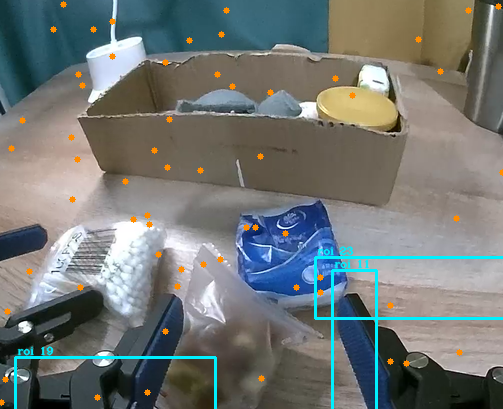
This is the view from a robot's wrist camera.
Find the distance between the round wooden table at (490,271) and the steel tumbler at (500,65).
approx. 23.7 cm
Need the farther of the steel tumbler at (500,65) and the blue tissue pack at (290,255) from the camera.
the steel tumbler
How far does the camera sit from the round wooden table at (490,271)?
approx. 16.5 cm
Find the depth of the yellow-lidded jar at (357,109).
approx. 19.0 cm
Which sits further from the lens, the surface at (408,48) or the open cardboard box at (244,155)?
the surface at (408,48)
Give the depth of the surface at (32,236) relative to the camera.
approx. 16.7 cm
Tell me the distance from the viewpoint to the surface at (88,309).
approx. 13.0 cm
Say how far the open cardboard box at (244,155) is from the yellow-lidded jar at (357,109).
approx. 8.3 cm
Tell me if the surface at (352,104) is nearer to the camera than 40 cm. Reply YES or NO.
YES
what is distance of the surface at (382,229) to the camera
approx. 20.1 cm
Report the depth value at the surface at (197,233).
approx. 21.3 cm
